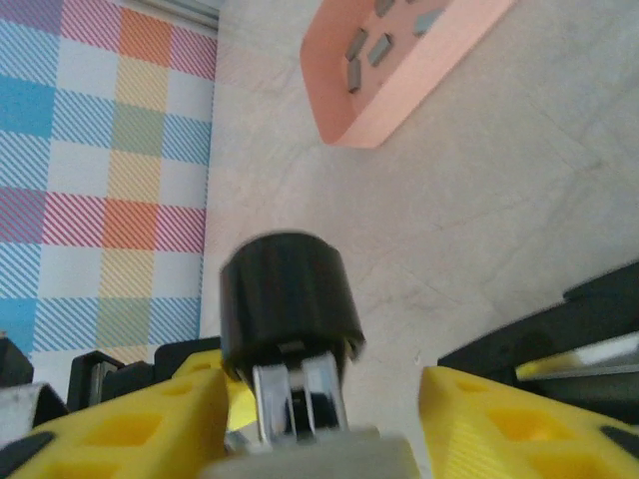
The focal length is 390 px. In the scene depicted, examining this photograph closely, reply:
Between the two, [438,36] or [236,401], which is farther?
[438,36]

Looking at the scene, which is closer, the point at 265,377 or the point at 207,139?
the point at 265,377

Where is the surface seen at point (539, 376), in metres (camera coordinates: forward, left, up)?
(0.184, -0.106, -0.064)

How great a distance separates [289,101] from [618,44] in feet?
1.118

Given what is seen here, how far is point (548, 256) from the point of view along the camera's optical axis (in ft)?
0.663

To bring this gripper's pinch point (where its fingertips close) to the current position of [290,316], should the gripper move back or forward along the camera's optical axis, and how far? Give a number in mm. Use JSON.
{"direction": "back", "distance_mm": 28}

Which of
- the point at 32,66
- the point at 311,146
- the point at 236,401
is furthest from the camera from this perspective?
the point at 32,66

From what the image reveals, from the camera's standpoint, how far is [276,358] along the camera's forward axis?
0.229 feet

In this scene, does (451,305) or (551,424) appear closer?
(551,424)

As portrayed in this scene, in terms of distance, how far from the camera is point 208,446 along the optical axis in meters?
0.079

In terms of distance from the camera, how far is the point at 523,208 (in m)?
0.215

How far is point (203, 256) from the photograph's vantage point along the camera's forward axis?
2.538ft

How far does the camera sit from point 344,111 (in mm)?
344

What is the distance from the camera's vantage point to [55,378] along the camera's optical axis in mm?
639

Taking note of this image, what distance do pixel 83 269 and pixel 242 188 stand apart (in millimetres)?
327

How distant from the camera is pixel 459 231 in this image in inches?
9.82

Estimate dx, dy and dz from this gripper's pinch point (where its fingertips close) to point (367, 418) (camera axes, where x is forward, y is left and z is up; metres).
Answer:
(0.218, -0.041, -0.106)

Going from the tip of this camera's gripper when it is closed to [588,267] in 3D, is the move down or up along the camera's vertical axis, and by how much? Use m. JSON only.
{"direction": "up", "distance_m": 0.022}

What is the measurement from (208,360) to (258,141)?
1.393 ft

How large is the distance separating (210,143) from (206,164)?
2.66 inches

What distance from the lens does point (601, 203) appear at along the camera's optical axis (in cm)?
18.3

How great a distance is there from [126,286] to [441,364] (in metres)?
0.628

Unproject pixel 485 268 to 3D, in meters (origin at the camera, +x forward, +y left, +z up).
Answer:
(0.232, -0.102, -0.017)

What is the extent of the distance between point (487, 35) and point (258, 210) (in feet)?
1.128

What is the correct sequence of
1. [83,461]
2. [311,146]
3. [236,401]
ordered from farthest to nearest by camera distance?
[311,146] → [236,401] → [83,461]

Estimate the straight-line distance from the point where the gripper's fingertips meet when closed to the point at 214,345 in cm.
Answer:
8.4

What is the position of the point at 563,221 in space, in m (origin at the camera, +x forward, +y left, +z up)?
(0.197, -0.126, 0.010)
